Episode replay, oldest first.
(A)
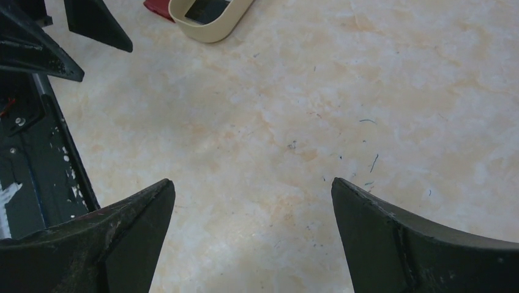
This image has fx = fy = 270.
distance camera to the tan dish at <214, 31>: 393mm
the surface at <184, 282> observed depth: 316mm
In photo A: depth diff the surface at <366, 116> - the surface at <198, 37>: -78mm
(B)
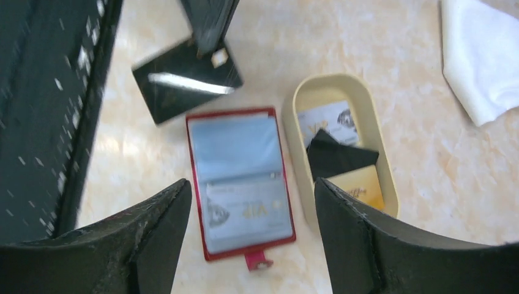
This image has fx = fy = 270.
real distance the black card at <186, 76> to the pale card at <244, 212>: 149mm
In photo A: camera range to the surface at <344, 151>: 325mm
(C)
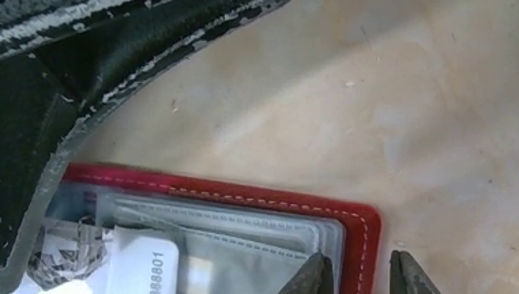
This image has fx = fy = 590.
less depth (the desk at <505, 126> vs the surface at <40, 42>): the surface at <40, 42>
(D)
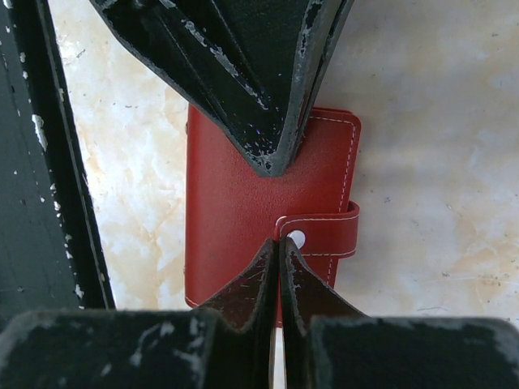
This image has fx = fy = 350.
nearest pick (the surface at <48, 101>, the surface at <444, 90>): the surface at <444, 90>
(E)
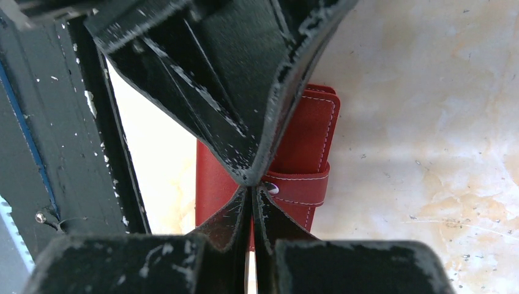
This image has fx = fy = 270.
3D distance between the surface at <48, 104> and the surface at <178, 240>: 209mm
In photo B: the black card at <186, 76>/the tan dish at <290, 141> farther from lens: the tan dish
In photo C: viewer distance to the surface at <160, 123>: 165mm
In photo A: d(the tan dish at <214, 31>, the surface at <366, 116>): 250mm
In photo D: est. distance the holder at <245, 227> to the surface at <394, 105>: 85mm
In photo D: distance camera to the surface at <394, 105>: 151mm
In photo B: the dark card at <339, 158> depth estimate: 304mm
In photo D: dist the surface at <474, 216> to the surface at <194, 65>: 141mm
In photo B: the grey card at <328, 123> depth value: 320mm
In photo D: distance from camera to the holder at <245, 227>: 158mm
